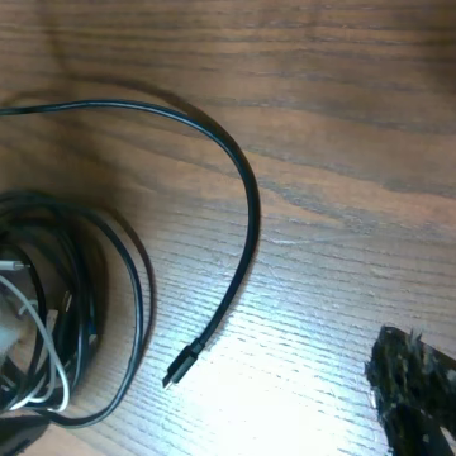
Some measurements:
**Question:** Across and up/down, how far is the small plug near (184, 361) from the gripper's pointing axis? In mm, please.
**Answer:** 5 to the right, then 97 down

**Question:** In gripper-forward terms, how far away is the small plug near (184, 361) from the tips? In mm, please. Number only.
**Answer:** 109

